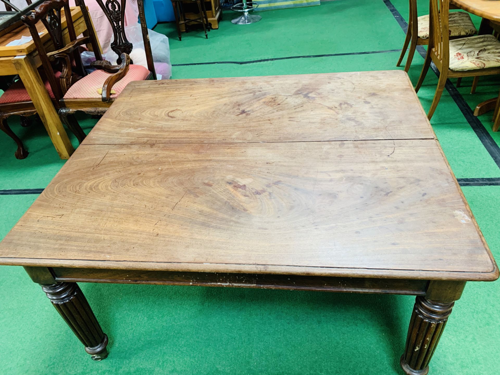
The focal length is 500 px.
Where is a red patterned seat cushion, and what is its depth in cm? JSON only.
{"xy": [99, 80], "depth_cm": 233.0}
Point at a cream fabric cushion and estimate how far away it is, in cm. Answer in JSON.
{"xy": [454, 24], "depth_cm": 261.6}
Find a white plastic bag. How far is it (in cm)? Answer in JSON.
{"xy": [141, 53], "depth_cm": 285.1}
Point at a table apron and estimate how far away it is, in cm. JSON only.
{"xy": [244, 279], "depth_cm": 139.6}
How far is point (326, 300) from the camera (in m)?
1.739
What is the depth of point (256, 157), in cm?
158.1
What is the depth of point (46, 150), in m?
2.551
